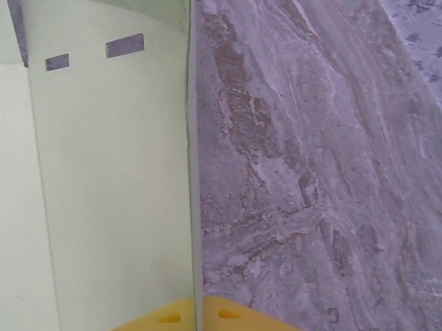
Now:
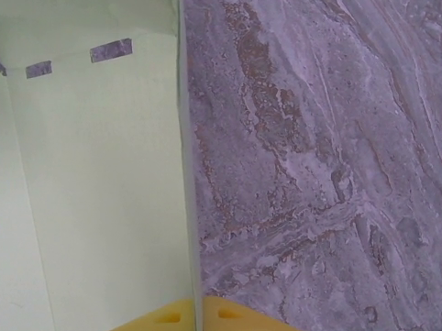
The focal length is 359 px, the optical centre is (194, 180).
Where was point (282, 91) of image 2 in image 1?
[255, 99]
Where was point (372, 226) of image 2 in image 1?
[335, 231]
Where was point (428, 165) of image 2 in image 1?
[384, 177]
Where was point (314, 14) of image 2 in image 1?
[285, 31]
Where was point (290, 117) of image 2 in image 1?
[262, 124]
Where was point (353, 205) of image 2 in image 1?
[318, 210]
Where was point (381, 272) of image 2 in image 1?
[343, 275]
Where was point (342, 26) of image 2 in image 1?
[310, 44]
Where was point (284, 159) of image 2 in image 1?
[256, 163]
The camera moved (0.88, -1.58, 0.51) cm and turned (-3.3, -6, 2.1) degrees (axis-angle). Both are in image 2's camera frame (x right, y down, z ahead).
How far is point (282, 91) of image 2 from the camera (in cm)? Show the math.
In image 1: (255, 99)
Lens distortion: small
With the camera's turn undone = (255, 99) rotated by (3.3, 6, -2.1) degrees = (292, 72)
Parallax in y = 72 - 91 = -19 px
Pixels from centre = 72 - 180 = -108 px
Depth = (focal length * move down - pixels from centre * move ahead) / parallax = (359 * (-1.58) - (-108) * 0.51) / (-19) = (-567.22 - (-55.08)) / (-19) = -512.14 / (-19) = 27.0 cm
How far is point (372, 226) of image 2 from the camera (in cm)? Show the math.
In image 1: (335, 231)
Lens distortion: small
With the camera's turn undone = (335, 231) rotated by (3.3, 6, -2.1) degrees = (381, 206)
Parallax in y = 206 - 226 = -20 px
Pixels from centre = 206 - 180 = 26 px
Depth = (focal length * move down - pixels from centre * move ahead) / parallax = (359 * (-1.58) - 26 * 0.51) / (-20) = (-567.22 - 13.26) / (-20) = -580.48 / (-20) = 29.0 cm
